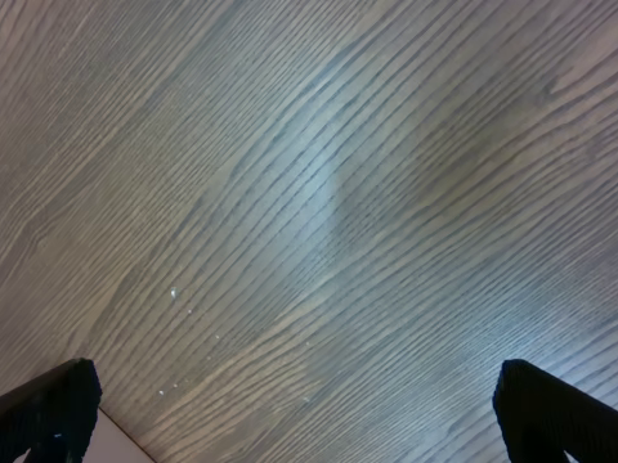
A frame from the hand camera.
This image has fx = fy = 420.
Q: Say how much deeper point (179, 422) sits than point (519, 116).
(1) 0.066 metres
(2) 0.100 metres
(3) 0.150 metres
A: (2)
Q: What is the distance between point (448, 381) and point (179, 422), measured point to point?
(1) 0.119 metres
(2) 0.253 metres
(3) 1.155 metres
(4) 0.541 metres
A: (2)
Q: Checking: how far is point (493, 261) from point (483, 344)?
(1) 0.043 metres
(2) 0.068 metres
A: (2)
Q: What's the depth of point (483, 344) in this frame?
(1) 0.336 metres
(2) 0.180 metres
A: (1)
